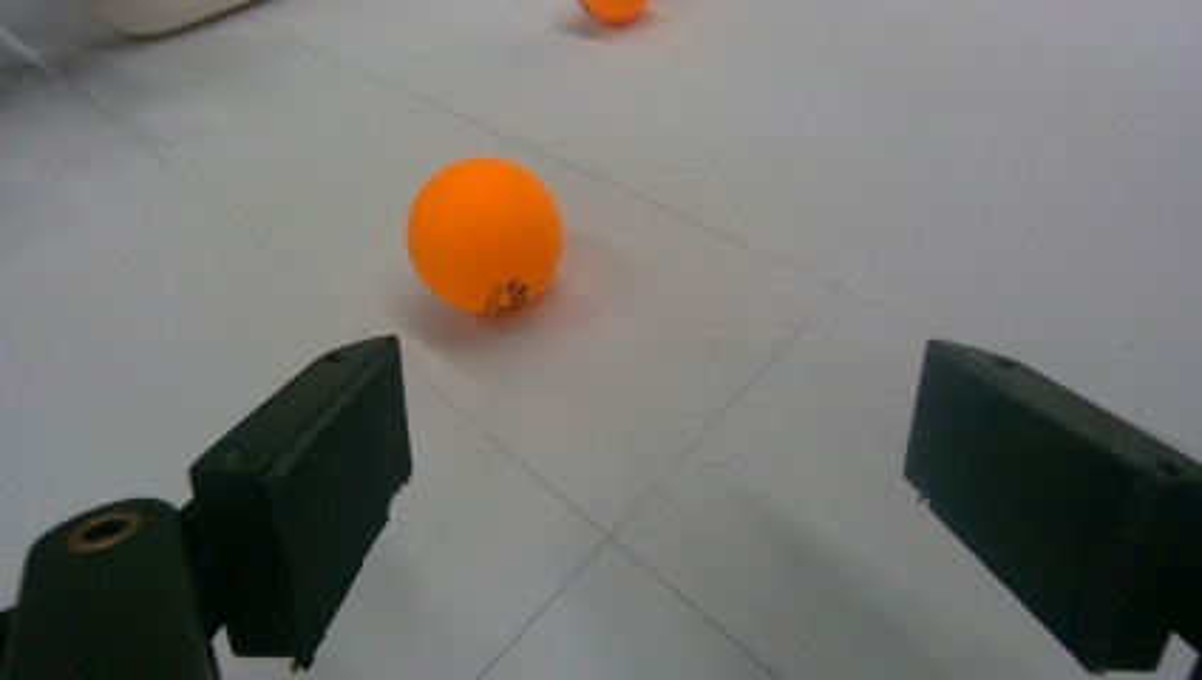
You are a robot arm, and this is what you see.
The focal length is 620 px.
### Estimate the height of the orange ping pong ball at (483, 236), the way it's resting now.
0.038 m

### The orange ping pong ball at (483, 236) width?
0.038 m

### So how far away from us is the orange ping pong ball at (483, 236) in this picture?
0.146 m

